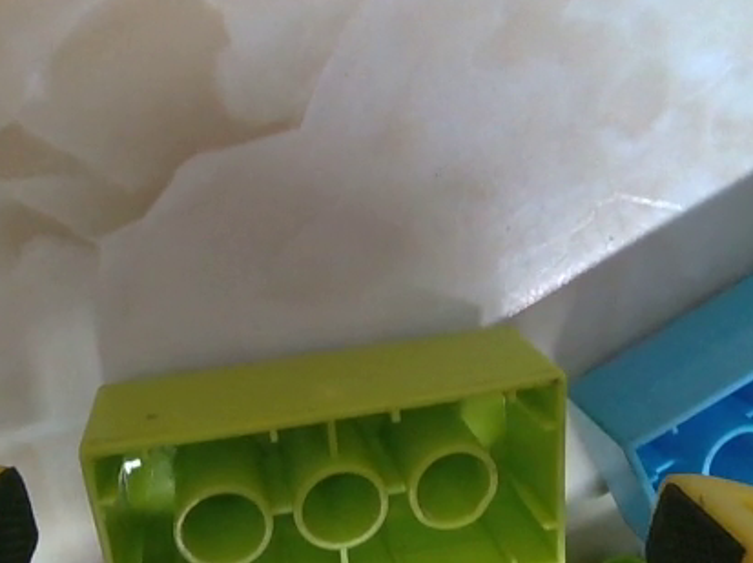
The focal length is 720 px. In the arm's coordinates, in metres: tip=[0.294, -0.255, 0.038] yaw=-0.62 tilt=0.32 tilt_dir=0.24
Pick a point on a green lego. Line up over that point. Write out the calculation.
Green lego: pixel (298, 489)
Spot straight below the gripper: (332, 490)
Error right in the picture ≈ -0.006 m
Error up in the picture ≈ 0.001 m
Picture right, in the arm's axes = (cos(yaw), sin(yaw)) = (cos(-0.62), sin(-0.62)) = (0.814, -0.581)
Picture up, in the arm's axes = (-sin(yaw), cos(yaw)) = (0.581, 0.814)
Move = error right × picture right + error up × picture up = -0.006 × (0.814, -0.581) + 0.001 × (0.581, 0.814) = (-0.004, 0.004) m
Goal = tip + move = (0.294, -0.255) + (-0.004, 0.004) = (0.290, -0.251) m
Distance to move = √((-0.004)² + 0.004²) = 0.006 m
Lined up before moving (within 0.02 m)? 0.006 < 0.02, so yes
